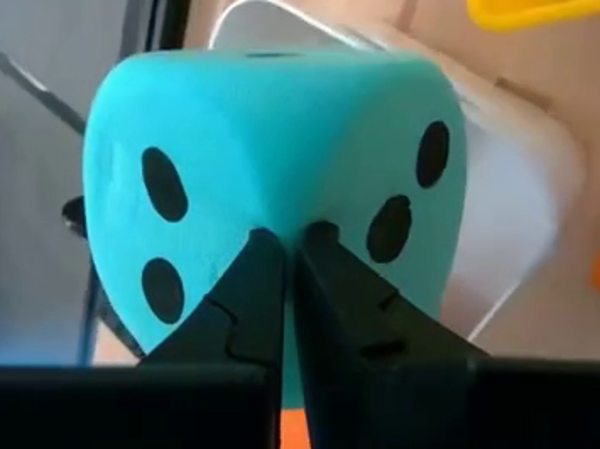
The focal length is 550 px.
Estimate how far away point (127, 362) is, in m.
0.455
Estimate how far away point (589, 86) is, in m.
0.201
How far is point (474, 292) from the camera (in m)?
0.240
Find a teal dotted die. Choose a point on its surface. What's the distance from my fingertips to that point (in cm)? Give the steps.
Where the fingertips would meet: at (278, 249), depth ~ 11.0 cm
Teal dotted die: at (278, 140), depth ~ 10.0 cm
Forward = object depth - fingertip depth = 10.0 - 11.0 = -1.0 cm
Right of the fingertips ~ -0.1 cm
Down from the fingertips ~ -2.1 cm
Straight-line distance = sqrt(forward**2 + right**2 + down**2) = sqrt((-1.0)**2 + (-0.1)**2 + (-2.1)**2) = 2.3 cm
